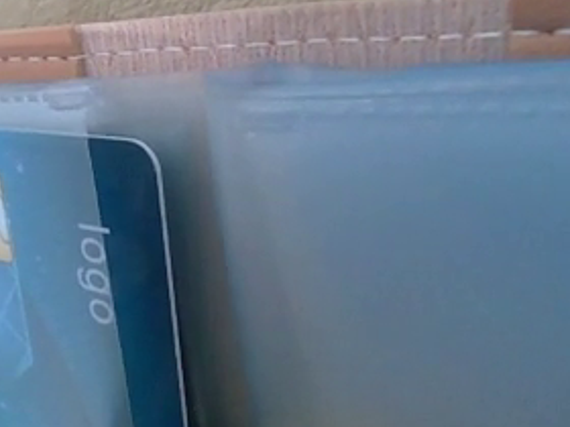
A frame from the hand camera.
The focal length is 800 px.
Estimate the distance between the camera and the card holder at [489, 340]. 6.8 cm
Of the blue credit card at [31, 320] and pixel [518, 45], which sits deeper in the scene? the blue credit card at [31, 320]
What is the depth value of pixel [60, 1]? 8.9 cm
